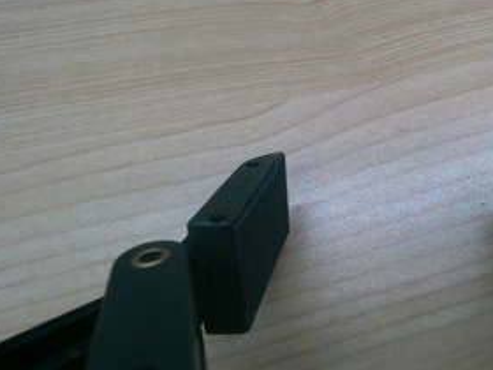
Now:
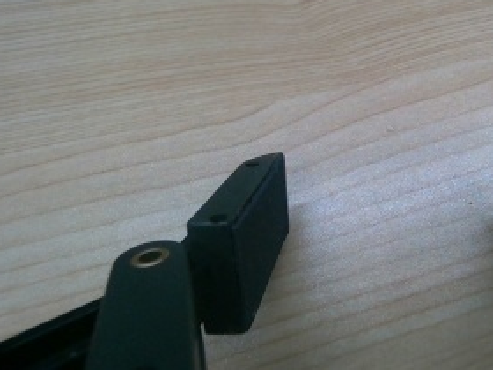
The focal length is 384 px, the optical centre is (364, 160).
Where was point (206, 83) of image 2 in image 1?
[221, 81]
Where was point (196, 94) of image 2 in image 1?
[210, 91]
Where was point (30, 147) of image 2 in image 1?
[48, 141]
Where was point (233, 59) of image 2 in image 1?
[247, 56]
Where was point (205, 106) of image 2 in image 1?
[219, 103]
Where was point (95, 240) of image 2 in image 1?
[111, 234]
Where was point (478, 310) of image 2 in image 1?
[490, 312]
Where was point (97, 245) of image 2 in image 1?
[113, 240]
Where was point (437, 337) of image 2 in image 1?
[449, 338]
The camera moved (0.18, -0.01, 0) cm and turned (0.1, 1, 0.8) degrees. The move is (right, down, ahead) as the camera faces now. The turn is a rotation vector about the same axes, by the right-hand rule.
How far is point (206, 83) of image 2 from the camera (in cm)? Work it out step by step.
In image 1: (221, 81)
Lens distortion: small
Without the rotation = (221, 81) rotated by (-0.1, -1, -0.8) degrees = (212, 83)
Parallax in x = 212 − 206 = 6 px, too small to triangulate
Depth ≈ 13.4 cm
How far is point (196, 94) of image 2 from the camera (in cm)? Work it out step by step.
In image 1: (210, 91)
Lens distortion: small
Without the rotation = (210, 91) rotated by (-0.1, -1, -0.8) degrees = (201, 93)
Parallax in x = 201 − 196 = 5 px, too small to triangulate
Depth ≈ 13.2 cm
